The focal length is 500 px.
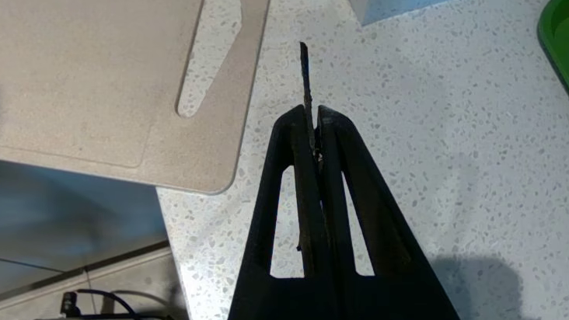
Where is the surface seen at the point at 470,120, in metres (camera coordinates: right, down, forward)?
(0.124, -0.026, 0.340)

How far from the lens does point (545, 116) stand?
34.5 centimetres

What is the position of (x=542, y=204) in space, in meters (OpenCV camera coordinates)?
(0.163, 0.028, 0.326)

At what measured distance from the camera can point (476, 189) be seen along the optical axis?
0.325m

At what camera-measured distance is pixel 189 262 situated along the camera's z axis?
0.298 metres

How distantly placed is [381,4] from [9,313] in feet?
4.247

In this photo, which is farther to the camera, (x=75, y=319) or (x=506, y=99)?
(x=75, y=319)

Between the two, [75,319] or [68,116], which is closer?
[68,116]

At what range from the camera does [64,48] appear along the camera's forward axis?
34.5cm

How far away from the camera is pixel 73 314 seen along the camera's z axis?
1.122 meters

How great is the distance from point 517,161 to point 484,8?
117mm

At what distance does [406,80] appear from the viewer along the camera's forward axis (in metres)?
0.346

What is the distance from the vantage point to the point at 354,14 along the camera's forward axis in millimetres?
361

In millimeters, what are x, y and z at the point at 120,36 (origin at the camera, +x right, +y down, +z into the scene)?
(-117, -88, 349)

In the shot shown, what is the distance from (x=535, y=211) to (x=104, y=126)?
0.283 meters

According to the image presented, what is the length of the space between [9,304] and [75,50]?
3.809 ft

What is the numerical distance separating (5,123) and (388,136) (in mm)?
255

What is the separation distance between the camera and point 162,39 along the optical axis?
348 millimetres

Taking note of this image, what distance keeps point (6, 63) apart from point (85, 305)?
97.8cm

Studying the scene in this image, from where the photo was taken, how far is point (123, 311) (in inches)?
46.20
